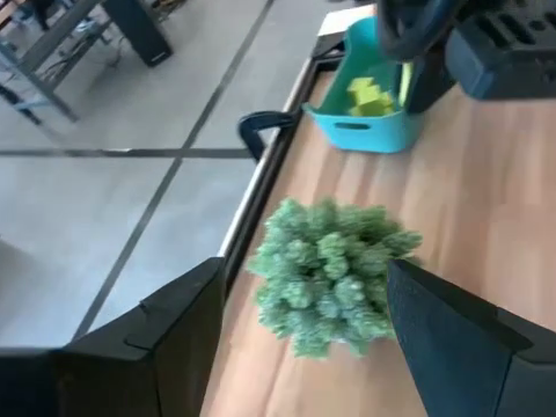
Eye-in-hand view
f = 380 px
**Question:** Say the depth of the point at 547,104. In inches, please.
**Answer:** 17.5 inches

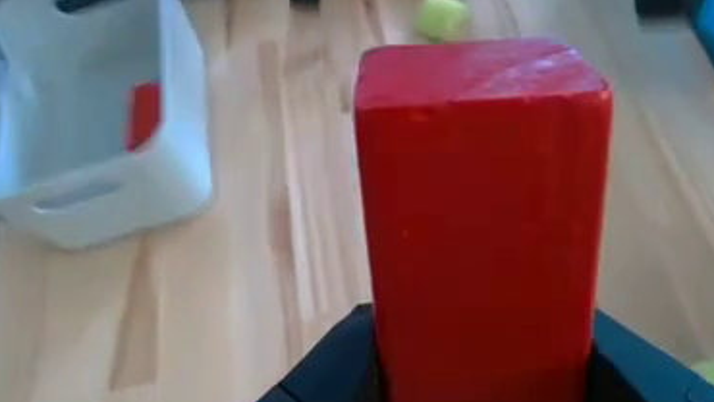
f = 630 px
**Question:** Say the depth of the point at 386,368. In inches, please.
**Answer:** 3.4 inches

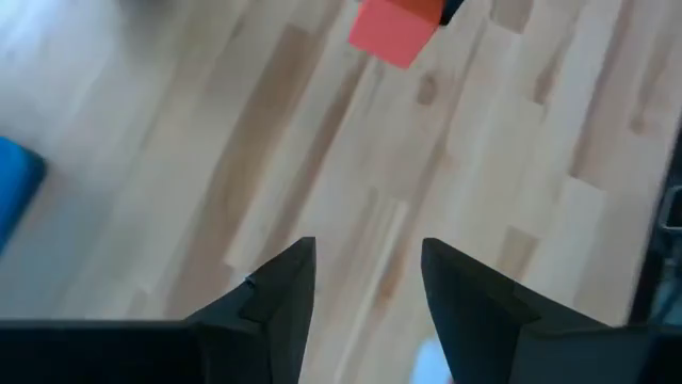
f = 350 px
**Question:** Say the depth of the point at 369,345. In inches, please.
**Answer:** 11.8 inches

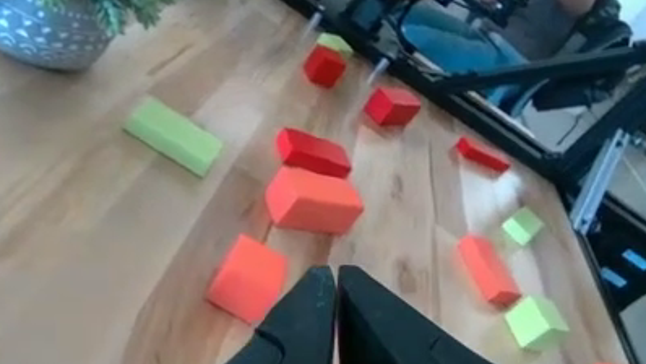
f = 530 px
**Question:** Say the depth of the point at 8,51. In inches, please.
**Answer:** 12.2 inches

